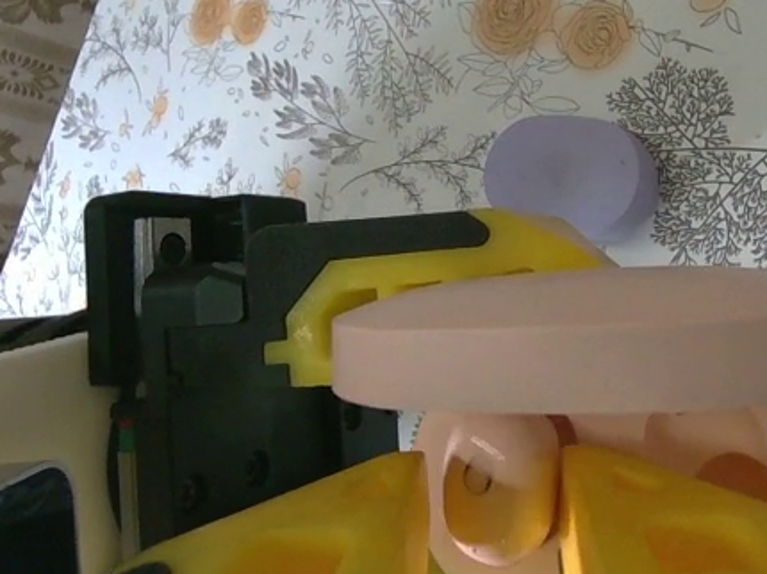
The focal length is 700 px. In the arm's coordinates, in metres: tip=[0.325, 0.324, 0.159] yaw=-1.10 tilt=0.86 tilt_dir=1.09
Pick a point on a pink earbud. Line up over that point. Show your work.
Pink earbud: at (502, 487)
Spot straight below the gripper: (497, 483)
Offset right in the image ~ 0.004 m
Offset up in the image ~ 0.001 m
Image right, in the arm's axes = (cos(yaw), sin(yaw)) = (cos(-1.10), sin(-1.10)) = (0.454, -0.891)
Image up, in the arm's axes = (-sin(yaw), cos(yaw)) = (0.891, 0.454)
Move = offset right * image right + offset up * image up = 0.004 * (0.454, -0.891) + 0.001 * (0.891, 0.454) = (0.003, -0.003) m
Target = tip + move = (0.325, 0.324) + (0.003, -0.003) = (0.328, 0.321) m
Length of the move = sqrt(0.003**2 + (-0.003)**2) = 0.004 m
Lined up before the move (within 0.02 m)? 0.004 < 0.02, so yes
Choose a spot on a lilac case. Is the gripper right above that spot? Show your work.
Lilac case: at (569, 179)
Spot straight below the gripper: (497, 483)
Offset right in the image ~ -0.046 m (measured in the arm's xy plane; from this camera angle, the point appears right of the landing spot)
Offset up in the image ~ 0.078 m
Image right, in the arm's axes = (cos(yaw), sin(yaw)) = (cos(-1.10), sin(-1.10)) = (0.454, -0.891)
Image up, in the arm's axes = (-sin(yaw), cos(yaw)) = (0.891, 0.454)
Move = offset right * image right + offset up * image up = -0.046 * (0.454, -0.891) + 0.078 * (0.891, 0.454) = (0.049, 0.076) m
Target = tip + move = (0.325, 0.324) + (0.049, 0.076) = (0.374, 0.400) m
Length of the move = sqrt(0.049**2 + 0.076**2) = 0.090 m
Lined up (within 0.02 m)? 0.090 >= 0.02, so no
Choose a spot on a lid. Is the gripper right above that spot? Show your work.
Lid: at (600, 336)
Spot straight below the gripper: (497, 483)
Offset right in the image ~ 0.028 m
Offset up in the image ~ 0.018 m
Image right, in the arm's axes = (cos(yaw), sin(yaw)) = (cos(-1.10), sin(-1.10)) = (0.454, -0.891)
Image up, in the arm's axes = (-sin(yaw), cos(yaw)) = (0.891, 0.454)
Move = offset right * image right + offset up * image up = 0.028 * (0.454, -0.891) + 0.018 * (0.891, 0.454) = (0.029, -0.017) m
Target = tip + move = (0.325, 0.324) + (0.029, -0.017) = (0.354, 0.307) m
Length of the move = sqrt(0.029**2 + (-0.017)**2) = 0.034 m
Lined up (within 0.02 m)? 0.034 >= 0.02, so no
